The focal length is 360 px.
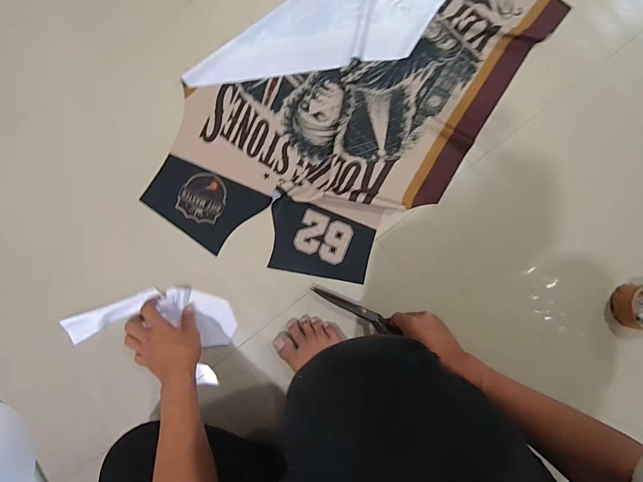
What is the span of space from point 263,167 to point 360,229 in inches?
8.69

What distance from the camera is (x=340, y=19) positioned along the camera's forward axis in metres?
0.704

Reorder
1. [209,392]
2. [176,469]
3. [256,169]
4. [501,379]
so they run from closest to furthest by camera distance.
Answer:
[176,469]
[501,379]
[209,392]
[256,169]

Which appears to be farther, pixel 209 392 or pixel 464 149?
pixel 464 149

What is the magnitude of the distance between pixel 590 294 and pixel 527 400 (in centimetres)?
35.1

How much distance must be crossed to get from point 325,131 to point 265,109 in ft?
0.405

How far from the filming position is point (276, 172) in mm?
687

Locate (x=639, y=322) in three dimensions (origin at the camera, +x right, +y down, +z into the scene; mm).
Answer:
(581, 149, 667)

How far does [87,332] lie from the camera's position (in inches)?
25.38

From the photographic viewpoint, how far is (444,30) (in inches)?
27.95

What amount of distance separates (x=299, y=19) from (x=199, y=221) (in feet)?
1.450

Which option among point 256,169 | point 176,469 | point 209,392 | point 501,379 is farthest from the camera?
point 256,169

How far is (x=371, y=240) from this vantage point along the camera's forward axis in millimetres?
683

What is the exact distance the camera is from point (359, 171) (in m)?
0.693

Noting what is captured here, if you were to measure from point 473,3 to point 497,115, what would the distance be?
0.227 m

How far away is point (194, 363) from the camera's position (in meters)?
0.558

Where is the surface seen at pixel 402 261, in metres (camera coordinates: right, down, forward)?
(0.157, 0.039, 0.697)

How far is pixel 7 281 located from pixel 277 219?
0.538 metres

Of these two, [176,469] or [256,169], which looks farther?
[256,169]

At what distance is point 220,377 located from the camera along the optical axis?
0.636 meters

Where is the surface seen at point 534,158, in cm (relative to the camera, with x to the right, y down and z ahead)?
(41.4, -16.0, 70.5)

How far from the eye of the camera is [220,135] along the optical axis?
69.1cm

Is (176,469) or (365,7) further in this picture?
(365,7)
